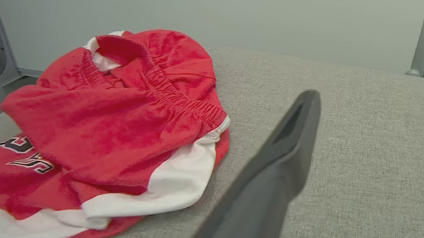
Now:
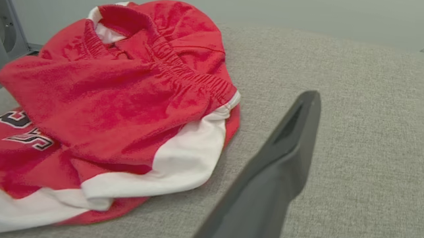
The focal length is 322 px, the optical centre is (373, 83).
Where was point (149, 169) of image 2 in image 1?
[144, 190]
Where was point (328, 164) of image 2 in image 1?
[312, 183]
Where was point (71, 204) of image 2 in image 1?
[71, 224]
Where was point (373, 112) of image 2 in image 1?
[356, 133]
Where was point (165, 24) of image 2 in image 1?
[159, 53]
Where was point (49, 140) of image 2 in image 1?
[49, 164]
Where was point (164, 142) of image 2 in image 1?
[159, 165]
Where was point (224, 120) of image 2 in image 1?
[214, 143]
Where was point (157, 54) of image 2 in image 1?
[151, 82]
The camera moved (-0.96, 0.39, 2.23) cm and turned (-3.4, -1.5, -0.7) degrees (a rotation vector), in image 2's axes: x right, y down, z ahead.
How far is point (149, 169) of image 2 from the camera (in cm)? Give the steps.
Same point in image 1: (144, 190)
Lens distortion: too large to triangulate
Estimated depth ~ 19.1 cm
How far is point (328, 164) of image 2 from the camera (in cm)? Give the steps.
Same point in image 1: (312, 183)
Lens distortion: small
Without the rotation = (312, 183) rotated by (3.4, 1.5, 0.7) degrees = (321, 161)
Parallax in x = 321 - 328 = -7 px, too small to triangulate
Estimated depth ~ 23.7 cm
